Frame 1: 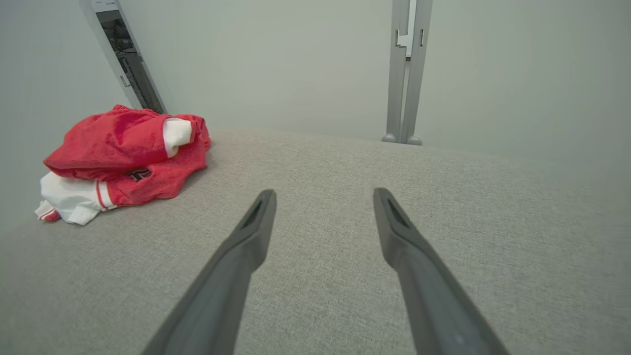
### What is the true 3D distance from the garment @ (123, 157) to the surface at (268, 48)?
53.8 centimeters

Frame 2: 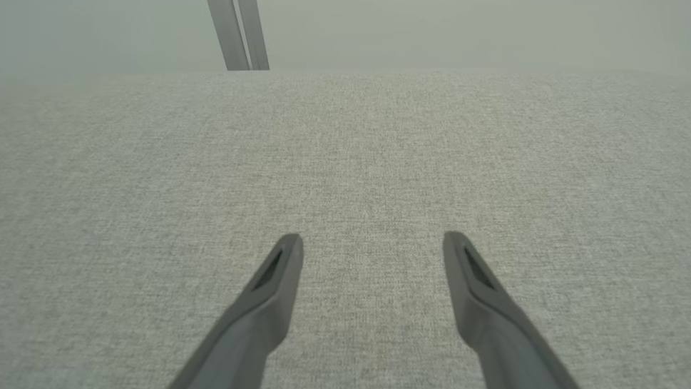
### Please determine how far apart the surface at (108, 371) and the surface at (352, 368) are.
8.9 centimeters

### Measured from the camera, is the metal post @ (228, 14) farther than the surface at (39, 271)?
yes

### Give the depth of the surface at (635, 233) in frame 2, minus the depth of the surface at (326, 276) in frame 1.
-4.5 centimeters

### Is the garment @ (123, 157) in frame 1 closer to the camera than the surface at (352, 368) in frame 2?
no

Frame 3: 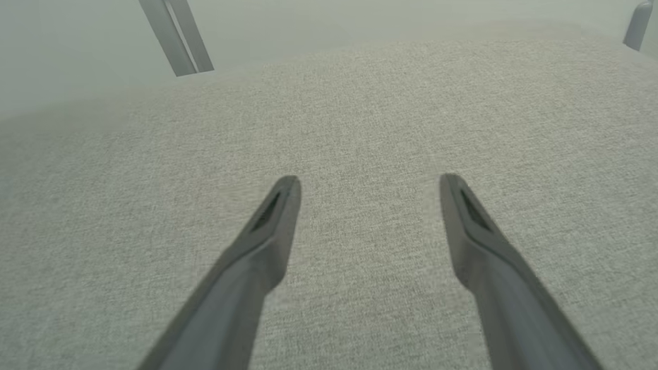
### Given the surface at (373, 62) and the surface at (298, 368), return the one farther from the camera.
the surface at (373, 62)

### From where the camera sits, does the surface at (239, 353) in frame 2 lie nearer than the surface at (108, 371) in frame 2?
yes

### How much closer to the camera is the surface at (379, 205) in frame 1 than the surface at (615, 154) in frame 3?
10.2 centimeters

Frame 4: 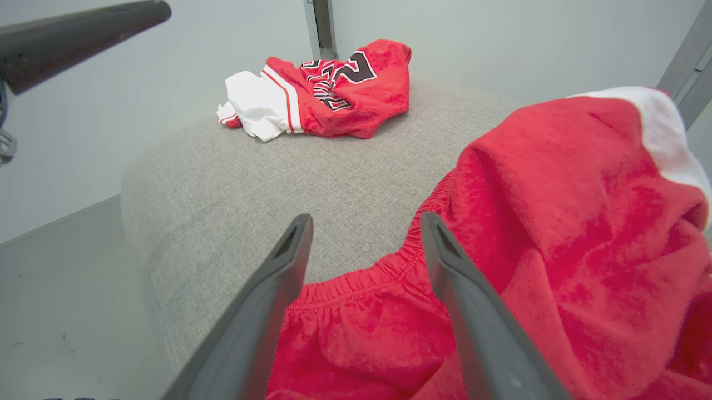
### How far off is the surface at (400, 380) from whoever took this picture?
12.6 centimeters

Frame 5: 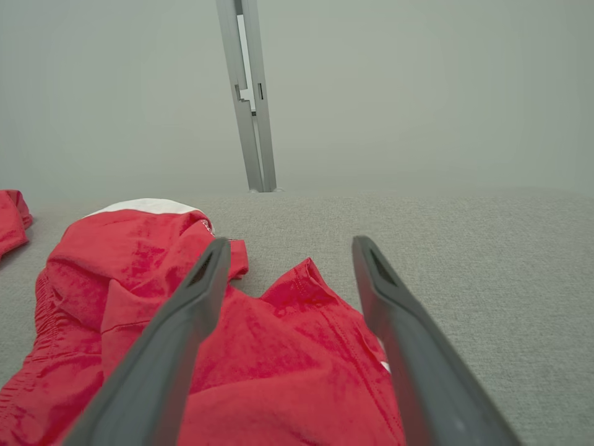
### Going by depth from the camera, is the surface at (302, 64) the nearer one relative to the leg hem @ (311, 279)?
no

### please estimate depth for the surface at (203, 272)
9.1 centimeters

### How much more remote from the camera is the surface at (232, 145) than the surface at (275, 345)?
54.6 centimeters

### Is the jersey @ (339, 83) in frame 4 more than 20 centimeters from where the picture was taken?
yes

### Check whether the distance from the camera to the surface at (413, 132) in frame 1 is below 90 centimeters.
yes

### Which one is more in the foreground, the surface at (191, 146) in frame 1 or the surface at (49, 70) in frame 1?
the surface at (191, 146) in frame 1

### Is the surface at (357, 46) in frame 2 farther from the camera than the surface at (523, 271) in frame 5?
yes

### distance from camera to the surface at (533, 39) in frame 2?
58.6 centimeters

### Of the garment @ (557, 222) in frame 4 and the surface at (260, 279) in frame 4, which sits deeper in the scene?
the garment @ (557, 222) in frame 4

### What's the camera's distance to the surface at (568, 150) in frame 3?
20.9 centimeters

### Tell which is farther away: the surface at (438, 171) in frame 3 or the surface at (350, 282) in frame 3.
the surface at (438, 171) in frame 3

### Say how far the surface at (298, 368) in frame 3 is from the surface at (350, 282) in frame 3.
4.2 centimeters

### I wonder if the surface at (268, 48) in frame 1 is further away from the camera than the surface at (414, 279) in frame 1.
yes

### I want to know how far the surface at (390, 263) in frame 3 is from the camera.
17.5 centimeters

